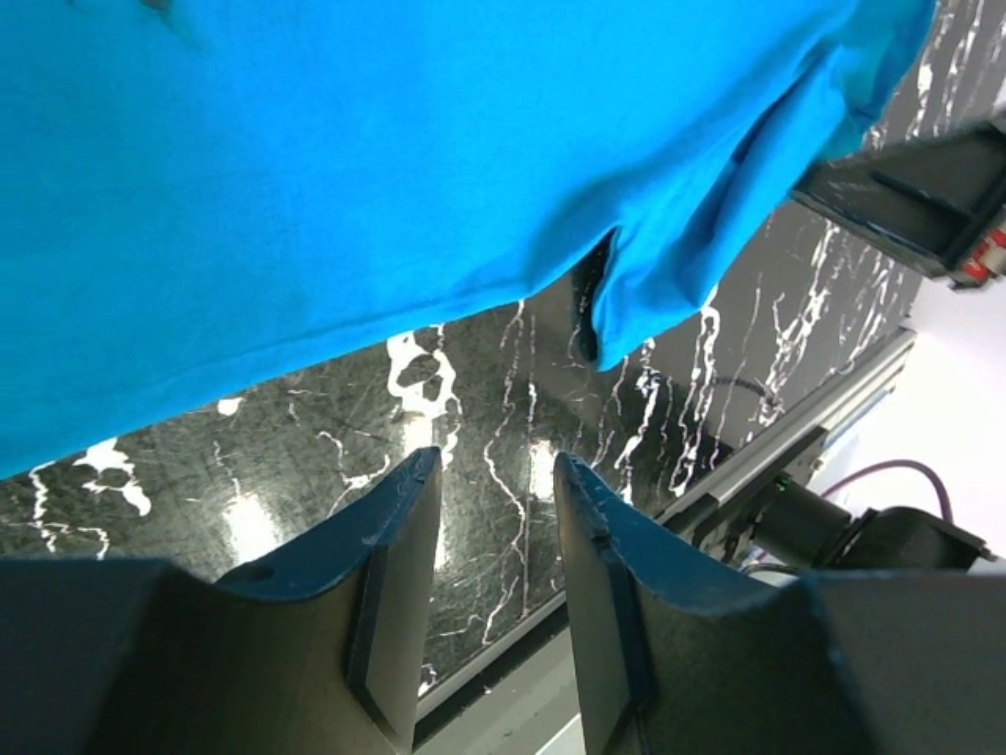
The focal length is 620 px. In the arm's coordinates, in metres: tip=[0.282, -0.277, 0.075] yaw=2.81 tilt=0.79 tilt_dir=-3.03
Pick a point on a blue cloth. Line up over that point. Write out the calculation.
Blue cloth: at (253, 189)
Spot straight below the gripper: (362, 365)
Error right in the picture ≈ -0.024 m
Error up in the picture ≈ 0.058 m
Picture right, in the arm's axes = (cos(yaw), sin(yaw)) = (cos(2.81), sin(2.81)) = (-0.946, 0.326)
Picture up, in the arm's axes = (-sin(yaw), cos(yaw)) = (-0.326, -0.946)
Move = error right × picture right + error up × picture up = -0.024 × (-0.946, 0.326) + 0.058 × (-0.326, -0.946) = (0.004, -0.063) m
Goal = tip + move = (0.282, -0.277) + (0.004, -0.063) = (0.286, -0.340) m
Distance to move = √(0.004² + (-0.063)²) = 0.063 m
Already lined up (within 0.02 m)? 0.063 ≥ 0.02, so no
